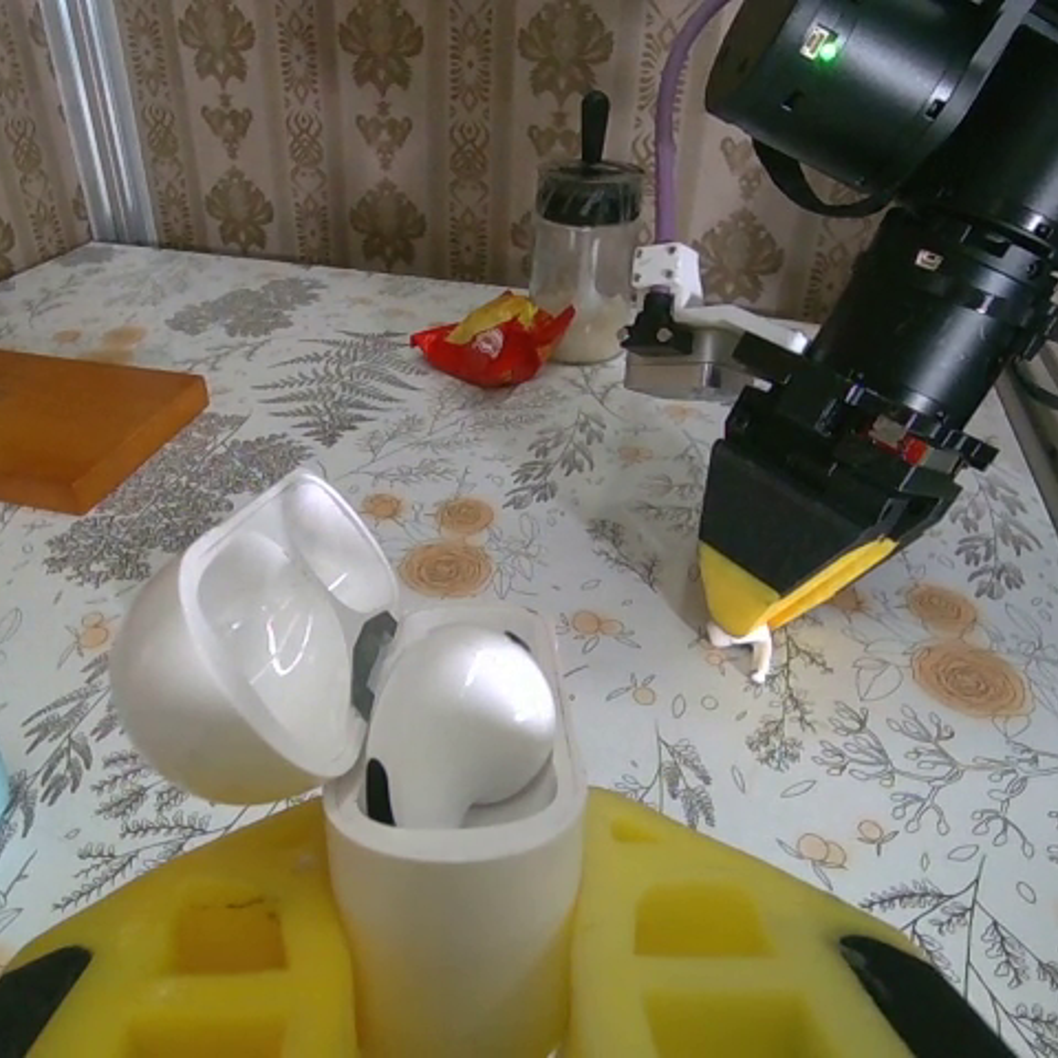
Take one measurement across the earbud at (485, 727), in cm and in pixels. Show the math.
Real size ≈ 1.5 cm
Edges: (371, 727), (554, 727)
Size in the image = 554 - 371 = 183 px
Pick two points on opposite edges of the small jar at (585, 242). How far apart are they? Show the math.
Real size ≈ 11.5 cm
Edges: (576, 363), (591, 163)
Size in the image = sqrt((591 - 576)^2 + (363 - 163)^2) = 201 px
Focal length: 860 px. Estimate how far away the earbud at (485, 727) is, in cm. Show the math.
Depth = focal length * real size / size in the image = 860 * 1.5 / 183 = 7.0 cm
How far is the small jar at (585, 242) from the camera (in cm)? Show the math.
Depth = focal length * real size / size in the image = 860 * 11.5 / 201 = 49.2 cm
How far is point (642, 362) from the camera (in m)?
0.331
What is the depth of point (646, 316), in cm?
32.4
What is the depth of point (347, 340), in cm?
56.8
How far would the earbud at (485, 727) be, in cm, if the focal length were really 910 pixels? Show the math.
Depth = focal length * real size / size in the image = 910 * 1.5 / 183 = 7.5 cm
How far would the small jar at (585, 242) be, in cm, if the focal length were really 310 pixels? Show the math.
Depth = focal length * real size / size in the image = 310 * 11.5 / 201 = 17.7 cm
